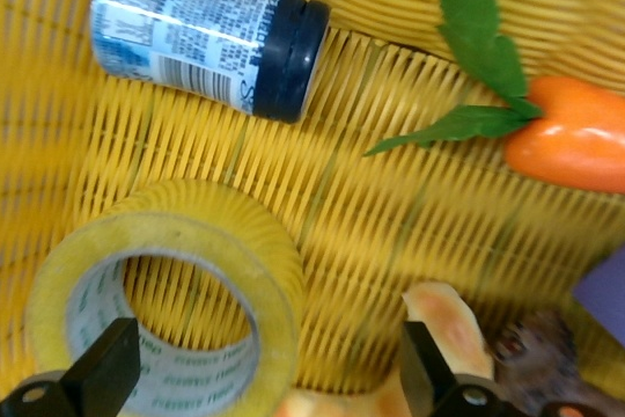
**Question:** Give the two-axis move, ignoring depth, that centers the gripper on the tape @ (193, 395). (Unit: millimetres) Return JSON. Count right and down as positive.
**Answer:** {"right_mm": -40, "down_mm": 50}

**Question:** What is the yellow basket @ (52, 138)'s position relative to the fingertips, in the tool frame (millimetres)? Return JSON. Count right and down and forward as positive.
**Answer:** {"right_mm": -103, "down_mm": -68, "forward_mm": 49}

